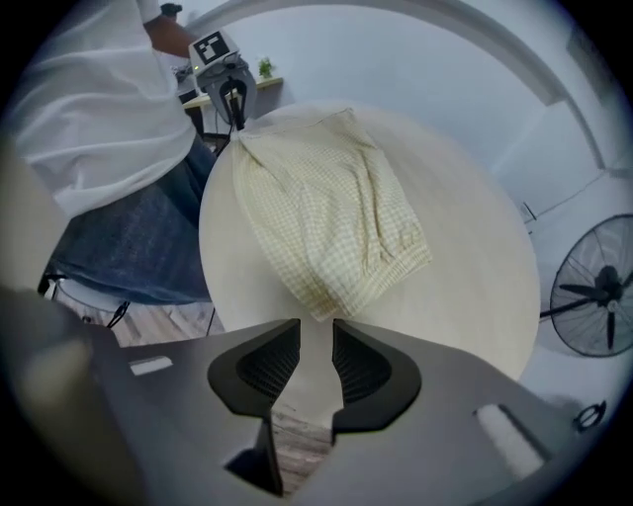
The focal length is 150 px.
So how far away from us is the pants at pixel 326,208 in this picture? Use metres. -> Approx. 0.152 metres.
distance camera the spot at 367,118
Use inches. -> Approx. 12.3 inches.
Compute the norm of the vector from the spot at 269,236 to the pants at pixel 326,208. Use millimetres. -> Approx. 67 millimetres.
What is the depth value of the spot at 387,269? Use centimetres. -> Approx. 13.2 centimetres.
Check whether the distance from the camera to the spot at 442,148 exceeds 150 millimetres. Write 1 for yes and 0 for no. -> 1
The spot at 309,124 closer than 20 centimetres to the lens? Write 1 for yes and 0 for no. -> 0
